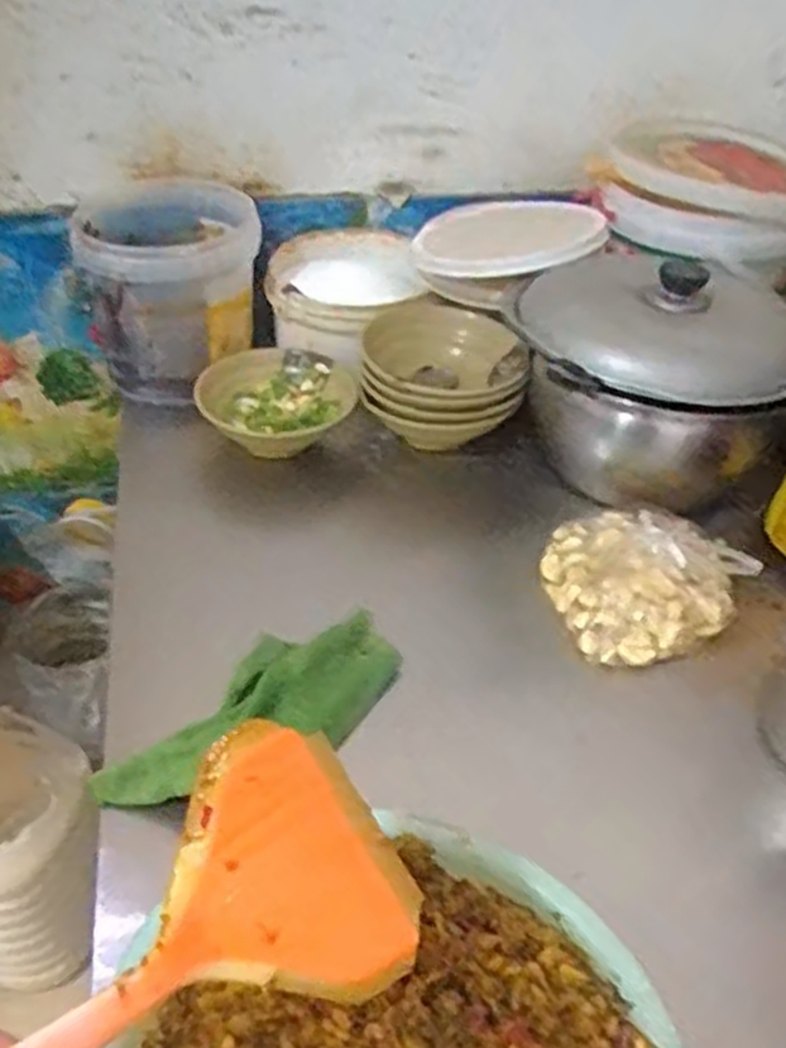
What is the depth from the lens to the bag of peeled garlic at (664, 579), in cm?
76.2
